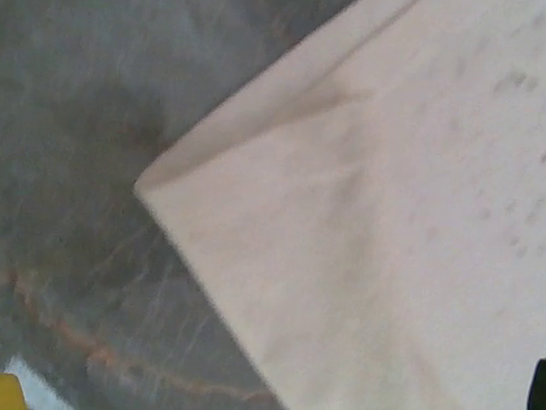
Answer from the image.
Question: By how much should the gripper move forward to bring its tips level with the cloth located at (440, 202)?
Answer: 4.4 inches ahead.

Question: Sideways adjustment for the cloth?
Answer: 2.5 inches to the right, approximately.

